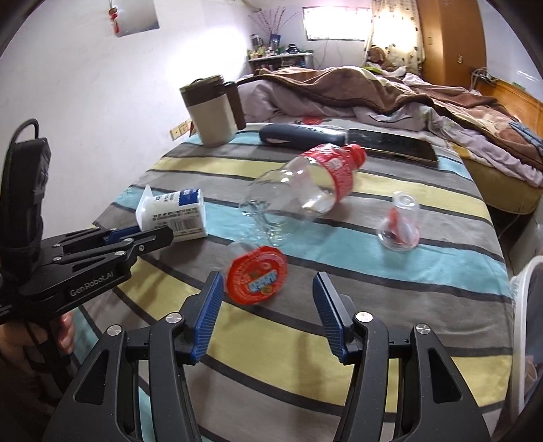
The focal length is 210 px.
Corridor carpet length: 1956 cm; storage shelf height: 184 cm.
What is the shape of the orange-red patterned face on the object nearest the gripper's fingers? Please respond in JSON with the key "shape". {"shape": "round"}
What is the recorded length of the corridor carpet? 1956 cm
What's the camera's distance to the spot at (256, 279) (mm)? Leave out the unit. 140
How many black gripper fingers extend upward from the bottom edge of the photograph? There are two black gripper fingers extending upward from the bottom edge.
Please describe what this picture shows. The picture shows a black gripper in front of a striped surface bearing several containers and dark objects, with a crumpled brown cloth behind them and a black device held at the left.
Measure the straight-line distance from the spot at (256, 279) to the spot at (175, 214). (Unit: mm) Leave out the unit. 96
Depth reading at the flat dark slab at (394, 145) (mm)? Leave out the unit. 278
